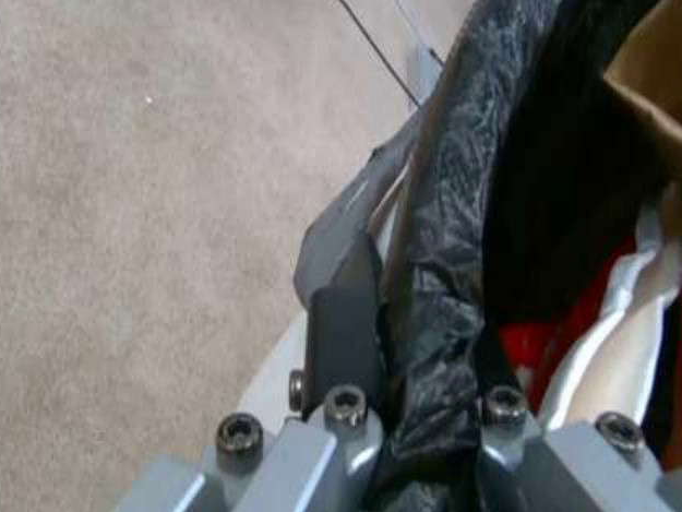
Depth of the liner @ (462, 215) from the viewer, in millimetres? It's about 115 mm away.
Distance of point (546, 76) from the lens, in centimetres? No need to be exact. Depth: 15 cm.
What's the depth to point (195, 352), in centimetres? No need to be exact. 63 cm, roughly.
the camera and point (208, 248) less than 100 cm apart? Yes.
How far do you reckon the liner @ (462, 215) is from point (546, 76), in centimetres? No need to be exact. About 5 cm.
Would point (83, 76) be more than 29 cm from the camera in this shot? Yes.
